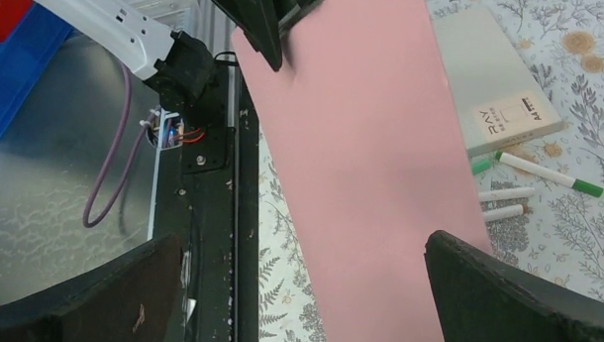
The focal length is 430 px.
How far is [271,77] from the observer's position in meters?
0.27

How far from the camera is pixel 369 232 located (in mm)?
242

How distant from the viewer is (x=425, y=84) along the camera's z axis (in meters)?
0.17

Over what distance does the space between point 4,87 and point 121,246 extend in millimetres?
405

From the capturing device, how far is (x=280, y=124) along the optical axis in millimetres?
286

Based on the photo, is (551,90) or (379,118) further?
(551,90)

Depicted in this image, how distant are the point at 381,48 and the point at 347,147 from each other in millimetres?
63

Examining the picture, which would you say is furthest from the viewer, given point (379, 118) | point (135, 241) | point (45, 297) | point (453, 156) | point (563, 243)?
point (135, 241)

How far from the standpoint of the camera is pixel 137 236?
622 mm

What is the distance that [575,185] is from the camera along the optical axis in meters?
0.50

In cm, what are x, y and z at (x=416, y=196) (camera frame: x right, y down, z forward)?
(5.2, 1.2, 19.4)

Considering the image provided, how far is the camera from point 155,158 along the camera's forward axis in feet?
2.21

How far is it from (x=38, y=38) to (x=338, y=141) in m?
0.80

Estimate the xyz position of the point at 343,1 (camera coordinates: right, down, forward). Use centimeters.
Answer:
(1.8, -7.4, 19.1)

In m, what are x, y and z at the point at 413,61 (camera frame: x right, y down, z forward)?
(0.043, -0.042, 0.168)

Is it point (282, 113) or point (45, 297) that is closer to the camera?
point (45, 297)

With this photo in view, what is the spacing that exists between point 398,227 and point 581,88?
484 mm

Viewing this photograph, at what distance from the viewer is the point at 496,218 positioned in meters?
0.50

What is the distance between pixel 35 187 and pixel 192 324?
386mm

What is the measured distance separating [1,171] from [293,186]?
0.68 m

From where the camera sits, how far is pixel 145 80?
22.14 inches

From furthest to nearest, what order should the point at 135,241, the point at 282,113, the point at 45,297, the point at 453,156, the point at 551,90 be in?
1. the point at 135,241
2. the point at 551,90
3. the point at 282,113
4. the point at 453,156
5. the point at 45,297
